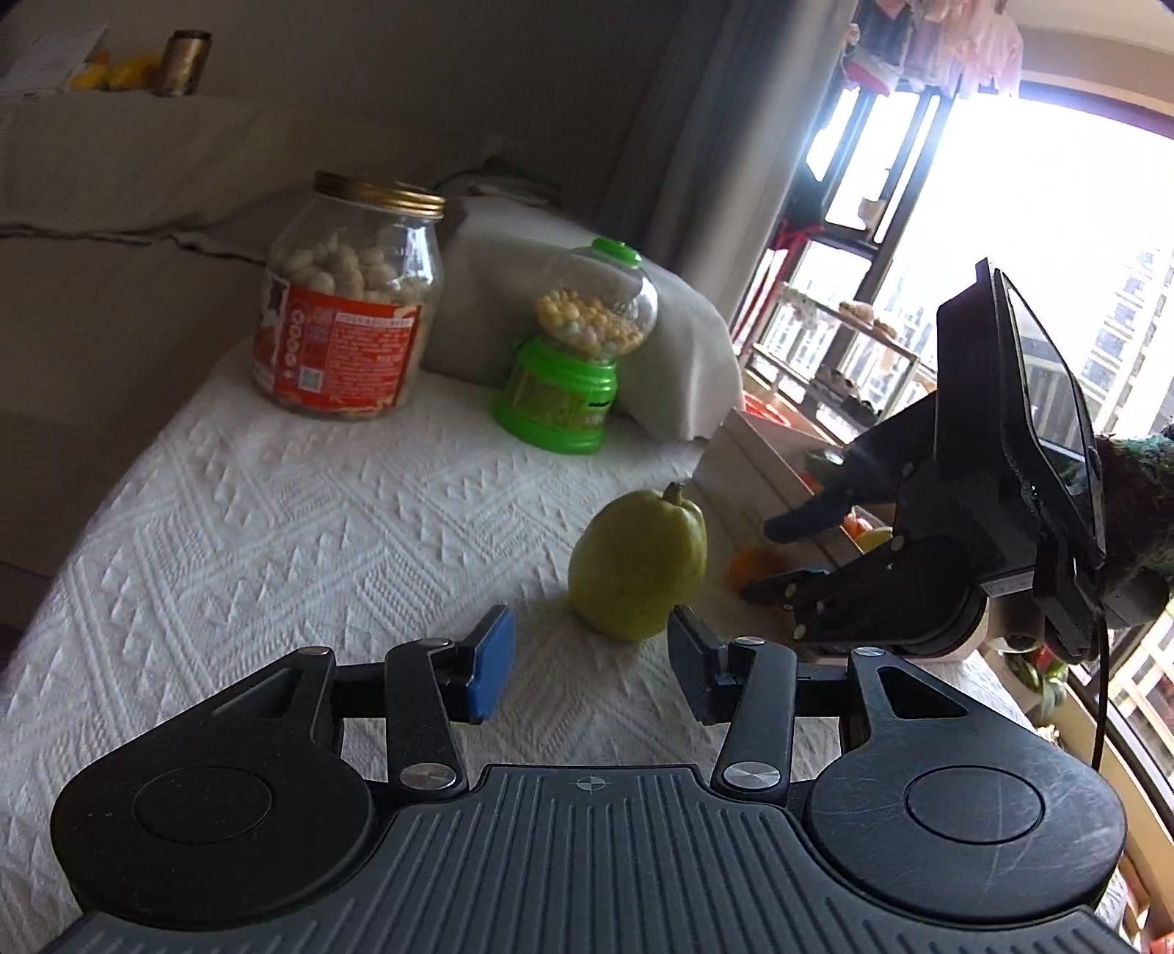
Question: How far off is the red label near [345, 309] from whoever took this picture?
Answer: 27.1 cm.

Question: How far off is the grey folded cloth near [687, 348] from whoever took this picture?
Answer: 42.1 cm.

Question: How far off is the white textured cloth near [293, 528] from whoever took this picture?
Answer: 22.0 cm.

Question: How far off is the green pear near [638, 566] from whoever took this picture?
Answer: 21.8 cm.

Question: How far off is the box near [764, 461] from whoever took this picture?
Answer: 35.6 cm.

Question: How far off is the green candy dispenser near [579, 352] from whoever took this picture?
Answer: 36.9 cm.

